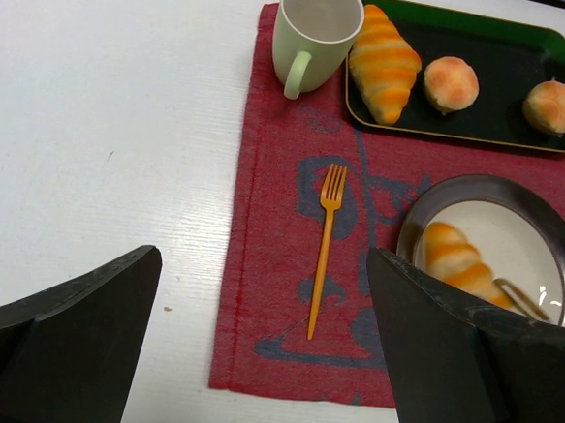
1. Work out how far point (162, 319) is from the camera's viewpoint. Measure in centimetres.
Approx. 35 centimetres.
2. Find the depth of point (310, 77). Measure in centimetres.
Approx. 40 centimetres.
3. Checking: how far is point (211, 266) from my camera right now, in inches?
Approx. 15 inches.
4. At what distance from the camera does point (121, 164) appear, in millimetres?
Approx. 382 millimetres.
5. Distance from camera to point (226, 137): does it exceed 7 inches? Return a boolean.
True
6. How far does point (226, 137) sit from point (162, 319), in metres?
Approx. 0.20 metres.
